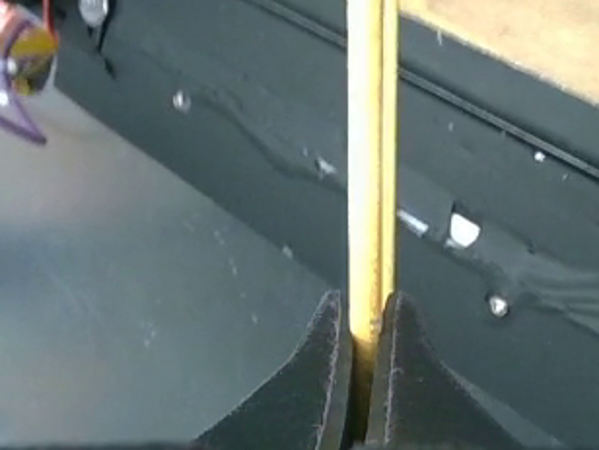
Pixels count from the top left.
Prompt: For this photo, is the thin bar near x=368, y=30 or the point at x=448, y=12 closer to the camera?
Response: the thin bar near x=368, y=30

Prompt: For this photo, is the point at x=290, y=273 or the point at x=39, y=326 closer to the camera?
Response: the point at x=290, y=273

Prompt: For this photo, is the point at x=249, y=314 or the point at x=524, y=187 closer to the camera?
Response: the point at x=524, y=187

